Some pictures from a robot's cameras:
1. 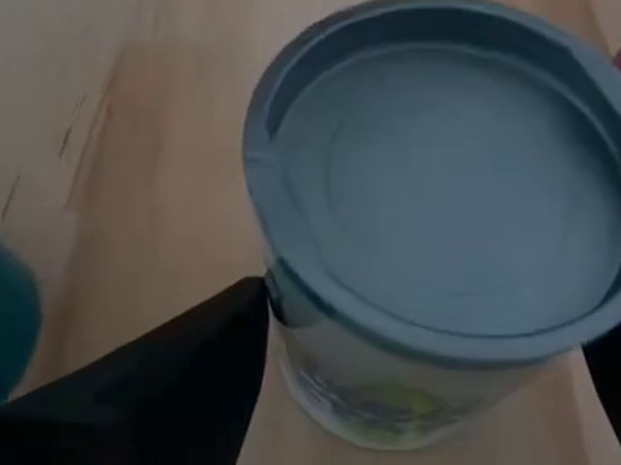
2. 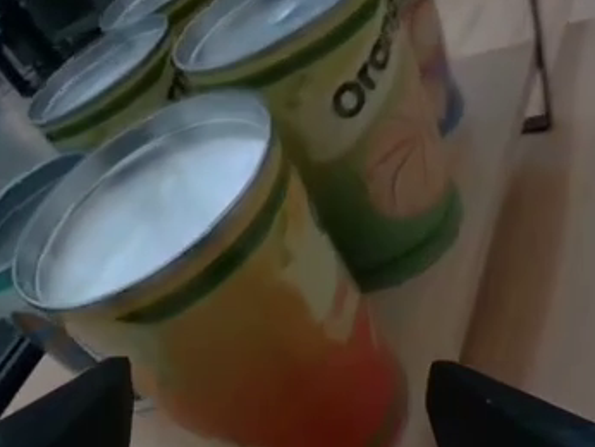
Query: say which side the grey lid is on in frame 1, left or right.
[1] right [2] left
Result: [1]
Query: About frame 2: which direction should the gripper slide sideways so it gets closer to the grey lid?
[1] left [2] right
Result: [1]
